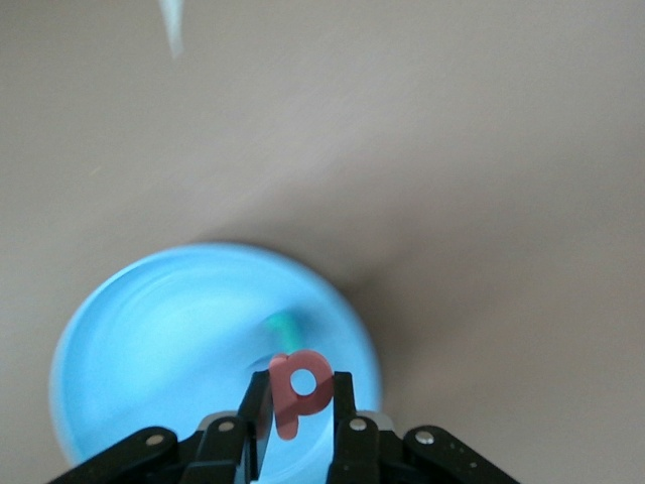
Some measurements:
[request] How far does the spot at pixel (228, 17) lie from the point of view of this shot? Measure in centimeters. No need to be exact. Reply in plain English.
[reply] The camera sees the spot at pixel (228, 17) at a depth of 23 centimeters.
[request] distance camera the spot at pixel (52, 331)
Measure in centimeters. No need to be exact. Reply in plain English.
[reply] Relative to the camera, the spot at pixel (52, 331) sits at a depth of 26 centimeters.
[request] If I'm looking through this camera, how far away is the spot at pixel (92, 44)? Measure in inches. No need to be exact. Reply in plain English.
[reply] The spot at pixel (92, 44) lies at roughly 9 inches from the camera.
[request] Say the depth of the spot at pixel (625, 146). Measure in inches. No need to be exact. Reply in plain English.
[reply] The distance between the lens and the spot at pixel (625, 146) is 10 inches.
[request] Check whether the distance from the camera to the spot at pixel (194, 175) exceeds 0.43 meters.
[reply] no
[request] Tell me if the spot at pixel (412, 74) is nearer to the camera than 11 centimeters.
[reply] no
